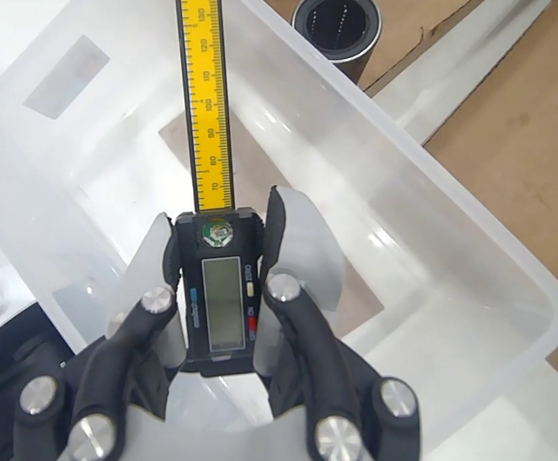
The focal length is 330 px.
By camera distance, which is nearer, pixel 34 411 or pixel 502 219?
pixel 34 411

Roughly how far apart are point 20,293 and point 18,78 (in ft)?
2.167

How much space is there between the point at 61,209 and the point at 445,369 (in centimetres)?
32.2

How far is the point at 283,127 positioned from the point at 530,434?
0.930 feet

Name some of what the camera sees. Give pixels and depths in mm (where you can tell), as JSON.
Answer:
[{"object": "caliper", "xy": [202, 81], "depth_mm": 107}, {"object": "clear bin", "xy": [397, 139]}]

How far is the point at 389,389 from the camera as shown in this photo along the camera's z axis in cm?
7.4

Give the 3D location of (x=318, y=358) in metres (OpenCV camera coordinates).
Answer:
(0.009, 0.028, 0.074)

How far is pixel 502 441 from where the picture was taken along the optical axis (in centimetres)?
24.8

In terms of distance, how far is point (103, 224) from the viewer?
0.827ft

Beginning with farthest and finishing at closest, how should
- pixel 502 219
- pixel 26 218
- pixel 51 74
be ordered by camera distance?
1. pixel 502 219
2. pixel 26 218
3. pixel 51 74

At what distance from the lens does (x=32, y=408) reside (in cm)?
5.8

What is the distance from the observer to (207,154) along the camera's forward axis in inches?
4.45

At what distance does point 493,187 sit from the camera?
0.254 meters

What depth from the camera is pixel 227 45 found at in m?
0.207

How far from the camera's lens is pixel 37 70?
0.546 ft

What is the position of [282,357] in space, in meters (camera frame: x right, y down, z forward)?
(0.001, 0.033, 0.086)

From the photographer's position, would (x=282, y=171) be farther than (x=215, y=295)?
Yes

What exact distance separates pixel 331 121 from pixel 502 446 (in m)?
0.258
